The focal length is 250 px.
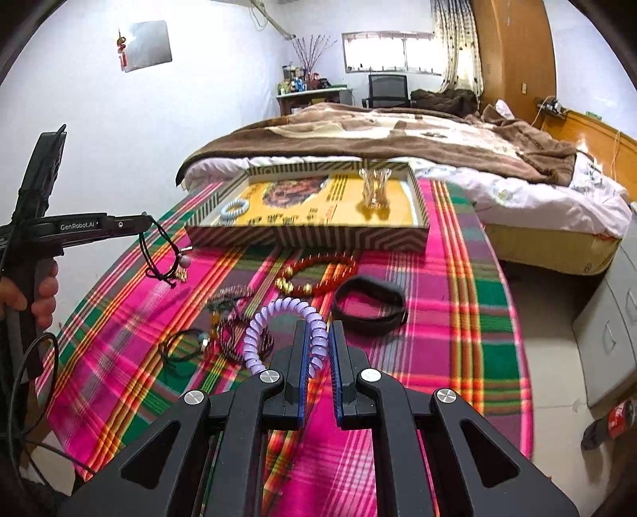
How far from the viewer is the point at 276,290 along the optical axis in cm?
24.6

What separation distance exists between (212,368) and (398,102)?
2.841 m

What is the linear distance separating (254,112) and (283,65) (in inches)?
36.75

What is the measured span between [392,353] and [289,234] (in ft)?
0.568

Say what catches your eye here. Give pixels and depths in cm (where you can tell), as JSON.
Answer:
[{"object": "glass cup", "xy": [375, 187]}, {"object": "purple spiral band", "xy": [279, 314]}, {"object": "plaid cloth", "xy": [438, 318], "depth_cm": 19.4}, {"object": "dark beaded bracelet", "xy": [231, 337]}, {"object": "bed", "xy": [398, 135], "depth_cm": 88.3}, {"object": "shallow yellow-bottomed box", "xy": [307, 239], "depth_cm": 28.2}]

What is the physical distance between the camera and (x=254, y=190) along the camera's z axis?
0.451m

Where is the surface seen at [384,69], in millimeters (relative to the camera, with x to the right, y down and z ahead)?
(761, -2216, 2003)

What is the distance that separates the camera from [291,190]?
422mm

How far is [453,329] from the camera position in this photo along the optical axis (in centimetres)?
18.2

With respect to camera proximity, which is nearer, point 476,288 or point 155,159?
point 476,288

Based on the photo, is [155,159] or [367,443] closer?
[367,443]

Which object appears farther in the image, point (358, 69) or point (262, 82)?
point (358, 69)

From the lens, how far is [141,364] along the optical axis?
0.604 ft

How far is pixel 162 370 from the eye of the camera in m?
0.181

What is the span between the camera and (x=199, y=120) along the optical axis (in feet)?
4.693

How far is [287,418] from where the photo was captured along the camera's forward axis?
0.062 meters

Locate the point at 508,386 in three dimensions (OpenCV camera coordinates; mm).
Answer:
(151, 94, 131)

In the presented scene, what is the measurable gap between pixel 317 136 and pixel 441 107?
1.660 metres
